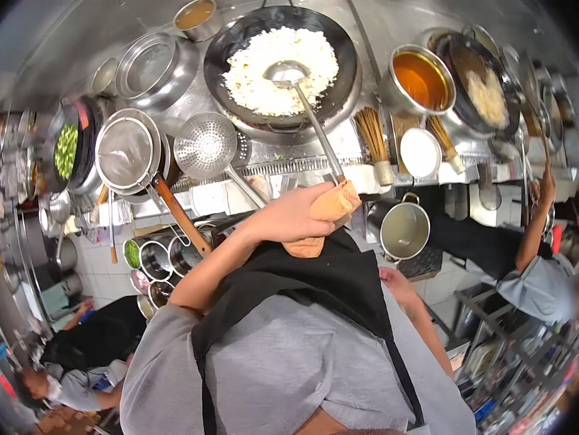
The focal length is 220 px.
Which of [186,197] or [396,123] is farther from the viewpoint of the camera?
[186,197]

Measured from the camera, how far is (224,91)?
55.9cm

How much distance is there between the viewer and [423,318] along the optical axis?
41.4cm

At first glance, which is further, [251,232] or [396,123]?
[396,123]

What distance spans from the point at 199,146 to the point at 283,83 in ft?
1.241

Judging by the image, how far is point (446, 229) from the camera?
1490 mm

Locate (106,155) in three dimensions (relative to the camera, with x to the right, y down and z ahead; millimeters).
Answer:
(-681, -238, 600)

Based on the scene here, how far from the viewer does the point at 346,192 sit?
0.313 m

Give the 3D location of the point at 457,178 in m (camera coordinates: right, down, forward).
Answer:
(0.658, -0.155, 0.678)

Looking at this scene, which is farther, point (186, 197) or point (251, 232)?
point (186, 197)

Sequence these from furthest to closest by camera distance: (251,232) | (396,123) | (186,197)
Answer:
1. (186,197)
2. (396,123)
3. (251,232)

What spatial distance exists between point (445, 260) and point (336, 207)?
6.020 ft

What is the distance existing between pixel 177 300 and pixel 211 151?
0.564 meters

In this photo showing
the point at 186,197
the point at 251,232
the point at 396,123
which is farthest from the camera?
the point at 186,197

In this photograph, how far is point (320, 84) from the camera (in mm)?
585

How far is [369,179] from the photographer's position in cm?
71.8

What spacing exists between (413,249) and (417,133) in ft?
1.755

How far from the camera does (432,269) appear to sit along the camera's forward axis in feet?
5.171

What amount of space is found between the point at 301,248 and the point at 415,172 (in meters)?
0.551

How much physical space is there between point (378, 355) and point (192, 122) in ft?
2.674

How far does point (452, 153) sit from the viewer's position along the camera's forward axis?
0.662 m

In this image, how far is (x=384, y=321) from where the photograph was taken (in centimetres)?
20.6

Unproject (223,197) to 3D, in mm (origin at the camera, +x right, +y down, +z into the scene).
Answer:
(-218, -65, 714)
